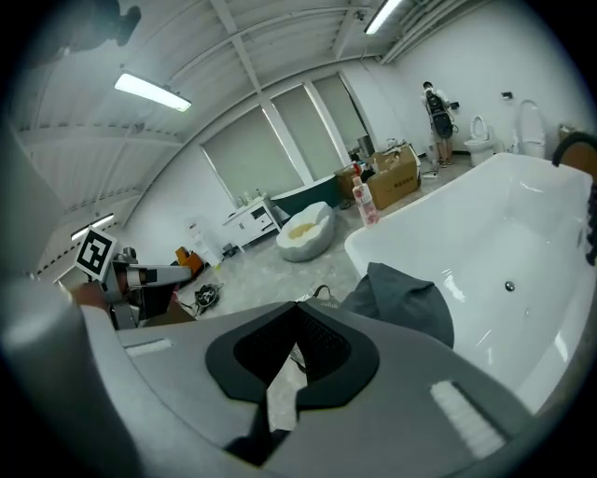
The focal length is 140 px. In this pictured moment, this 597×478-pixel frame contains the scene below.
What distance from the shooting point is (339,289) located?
1.037 meters

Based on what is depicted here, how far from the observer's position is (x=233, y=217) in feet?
8.289

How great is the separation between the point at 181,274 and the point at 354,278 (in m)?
1.112

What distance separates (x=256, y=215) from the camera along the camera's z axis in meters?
2.551

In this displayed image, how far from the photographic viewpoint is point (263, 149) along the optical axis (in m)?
2.639

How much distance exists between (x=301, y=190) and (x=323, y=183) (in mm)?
386

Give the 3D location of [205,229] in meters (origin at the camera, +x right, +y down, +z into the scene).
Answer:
(-2.273, -0.090, 3.052)

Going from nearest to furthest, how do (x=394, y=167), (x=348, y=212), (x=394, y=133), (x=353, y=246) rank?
(x=353, y=246)
(x=394, y=167)
(x=348, y=212)
(x=394, y=133)

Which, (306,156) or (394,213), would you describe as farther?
(306,156)

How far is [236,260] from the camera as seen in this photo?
267.4 cm

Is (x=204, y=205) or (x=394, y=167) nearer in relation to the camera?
(x=394, y=167)

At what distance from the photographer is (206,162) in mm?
2542

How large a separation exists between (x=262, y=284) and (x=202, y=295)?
3.453 feet

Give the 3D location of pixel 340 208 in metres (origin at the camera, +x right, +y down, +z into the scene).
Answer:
(0.705, -0.415, 2.343)

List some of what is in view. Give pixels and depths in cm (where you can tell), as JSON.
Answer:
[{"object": "cloth", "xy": [407, 300], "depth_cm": 18.6}, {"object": "tub", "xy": [508, 237]}]

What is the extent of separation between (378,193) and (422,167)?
1.764 m

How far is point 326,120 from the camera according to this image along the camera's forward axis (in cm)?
239.4

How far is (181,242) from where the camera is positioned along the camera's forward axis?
3.123m
